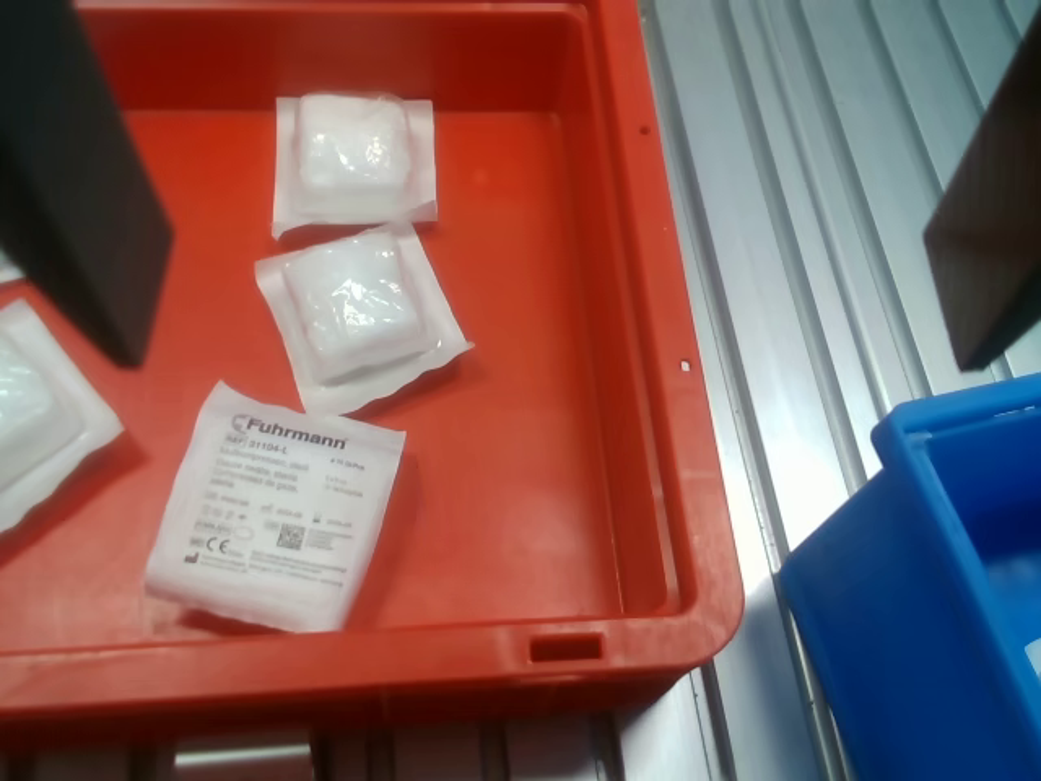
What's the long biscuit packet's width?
There isn't a long biscuit packet in this view.
Give the pixel coordinates of a blue box.
(944, 554)
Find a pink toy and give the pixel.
There isn't a pink toy in this view.
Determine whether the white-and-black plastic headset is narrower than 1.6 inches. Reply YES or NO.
The camera can't see the white-and-black plastic headset from here.
